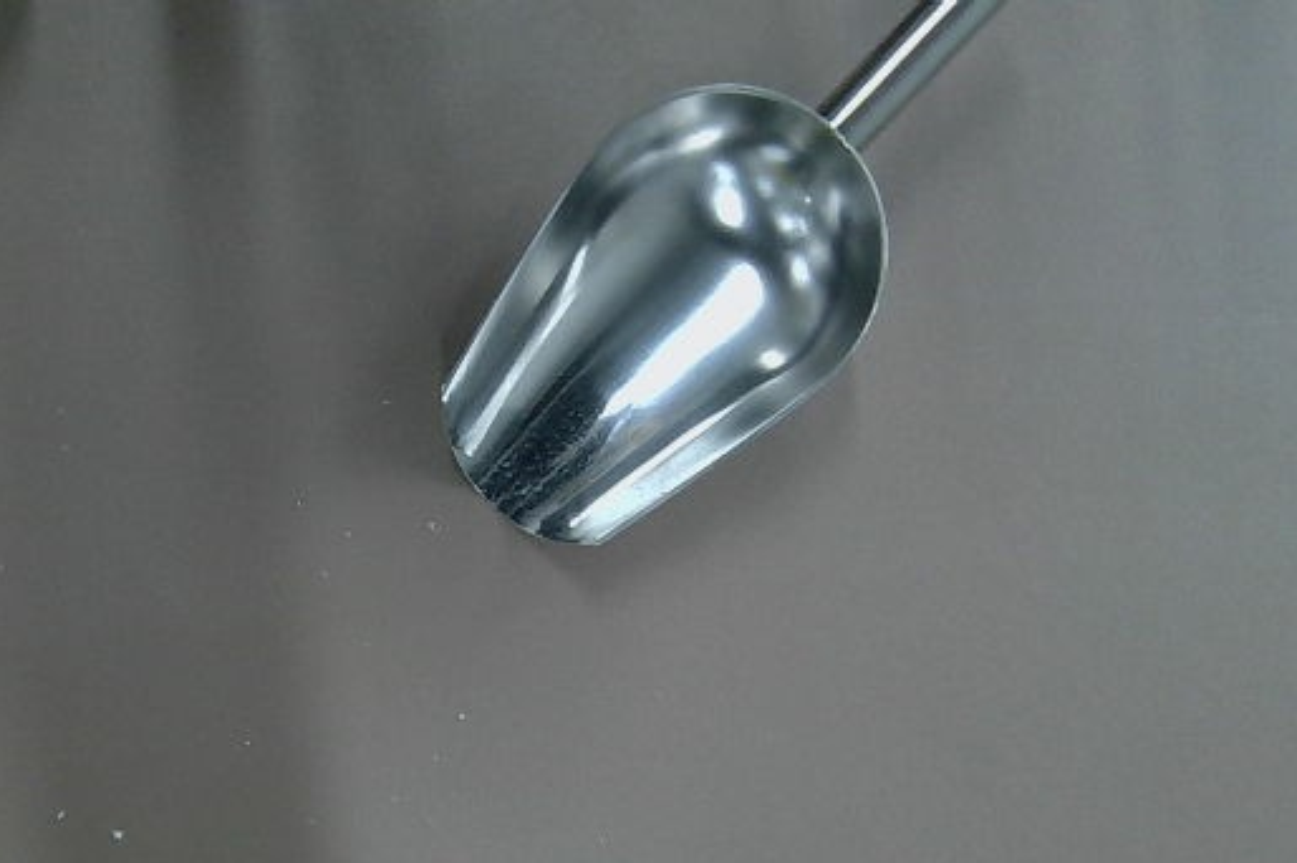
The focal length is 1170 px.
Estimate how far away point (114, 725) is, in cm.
38.2
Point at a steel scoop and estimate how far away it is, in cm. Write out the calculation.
Position in the image: (677, 304)
Edges: (603, 147), (860, 339)
Size in the image = sqrt((860 - 603)^2 + (339 - 147)^2) = 321 px
True size: about 9.5 cm
Distance = focal length * true size / size in the image = 1170 * 9.5 / 321 = 34.6 cm
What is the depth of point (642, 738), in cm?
38.4
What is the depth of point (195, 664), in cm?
38.2
